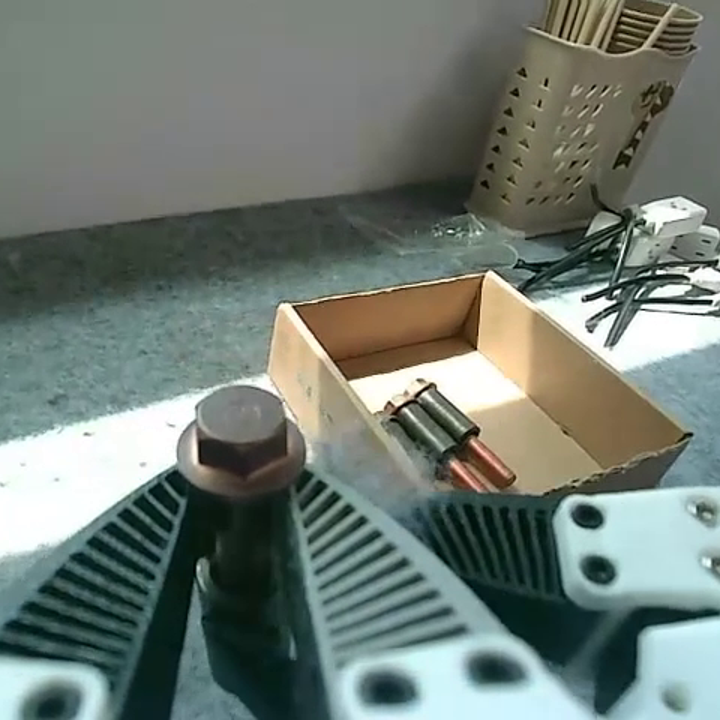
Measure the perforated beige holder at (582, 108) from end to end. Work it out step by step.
Physical span ≈ 14.2 cm
Edges: (539, 232), (606, 54)
Span in pixels = √((606 - 539)² + (232 - 54)²) = 190 px
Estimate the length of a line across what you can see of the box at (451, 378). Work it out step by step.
Physical span ≈ 19.2 cm
Edges: (268, 366), (639, 392)
Span in pixels = √((639 - 268)² + (392 - 366)²) = 372 px
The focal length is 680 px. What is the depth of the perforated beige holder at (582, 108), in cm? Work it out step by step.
Depth = focal length · physical span / span in pixels = 680 · 14.2 / 190 = 50.8 cm
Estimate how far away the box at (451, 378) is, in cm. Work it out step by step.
Depth = focal length · physical span / span in pixels = 680 · 19.2 / 372 = 35.1 cm
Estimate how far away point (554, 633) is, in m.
0.114
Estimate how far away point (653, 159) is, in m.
0.727
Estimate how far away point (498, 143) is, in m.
0.556
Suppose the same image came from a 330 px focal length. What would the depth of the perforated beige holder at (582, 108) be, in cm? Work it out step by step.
Depth = focal length · physical span / span in pixels = 330 · 14.2 / 190 = 24.7 cm
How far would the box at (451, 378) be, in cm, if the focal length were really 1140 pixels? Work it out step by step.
Depth = focal length · physical span / span in pixels = 1140 · 19.2 / 372 = 58.8 cm
